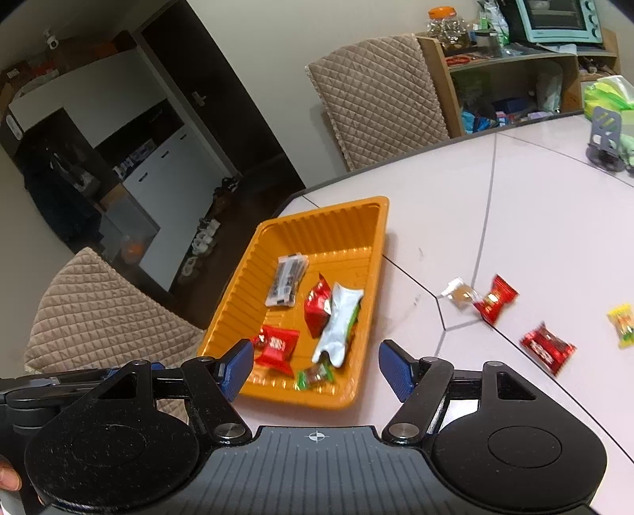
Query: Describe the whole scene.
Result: A dark gripper reaches over a white table where an orange tray holds several wrapped items, with more wrapped sweets lying to its right. Two quilted beige chairs stand by the table. Behind them are a wooden shelf unit, a dark door and a row of shoes on the floor.
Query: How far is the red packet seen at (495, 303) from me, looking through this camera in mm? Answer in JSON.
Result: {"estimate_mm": 266}
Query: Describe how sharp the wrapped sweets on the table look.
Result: Fairly sharp and clear
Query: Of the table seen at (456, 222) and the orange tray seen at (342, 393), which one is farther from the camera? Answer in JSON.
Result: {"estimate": "table"}
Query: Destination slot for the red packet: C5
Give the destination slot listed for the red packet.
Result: C5
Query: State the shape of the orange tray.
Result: Rectangular with rounded corners
